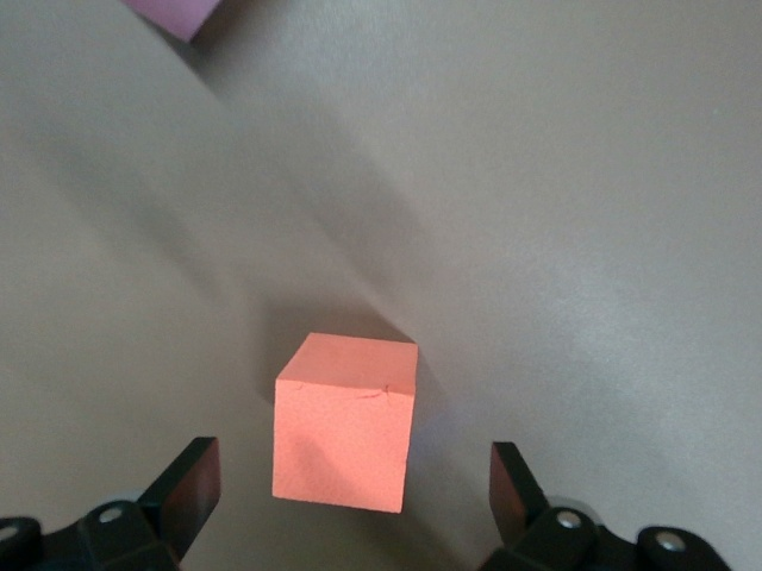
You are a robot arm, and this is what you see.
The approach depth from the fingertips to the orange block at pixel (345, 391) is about 31 millimetres.
